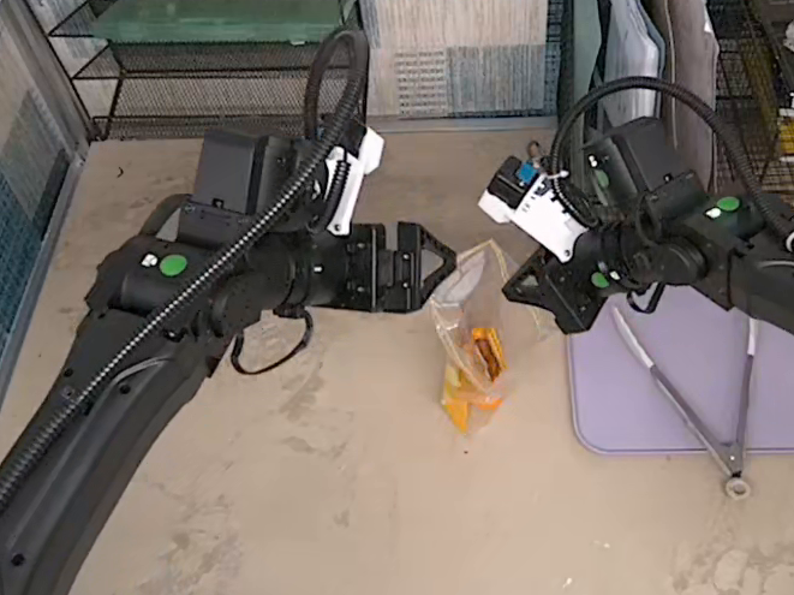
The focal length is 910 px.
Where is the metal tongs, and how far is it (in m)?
(736, 488), 0.891 m
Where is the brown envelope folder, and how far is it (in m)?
(685, 72), 1.024 m
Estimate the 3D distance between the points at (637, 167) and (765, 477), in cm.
41.5
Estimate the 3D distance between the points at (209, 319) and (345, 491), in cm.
44.7
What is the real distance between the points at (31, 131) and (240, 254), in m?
0.81
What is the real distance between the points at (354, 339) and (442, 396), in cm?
14.4
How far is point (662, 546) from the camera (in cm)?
87.7
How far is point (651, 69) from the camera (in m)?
0.90
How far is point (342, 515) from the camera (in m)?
0.90
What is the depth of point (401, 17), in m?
1.15
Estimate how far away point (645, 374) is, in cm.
97.5
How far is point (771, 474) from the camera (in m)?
0.92
